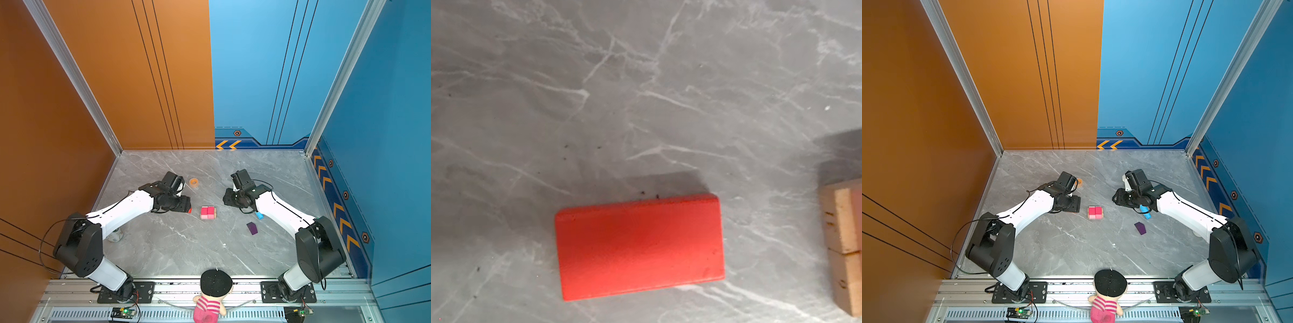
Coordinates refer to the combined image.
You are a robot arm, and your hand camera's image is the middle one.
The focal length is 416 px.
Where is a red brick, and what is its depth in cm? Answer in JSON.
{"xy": [639, 246], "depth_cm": 15.2}
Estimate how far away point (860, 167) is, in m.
0.18
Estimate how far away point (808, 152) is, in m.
0.18
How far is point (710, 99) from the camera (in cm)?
16.8
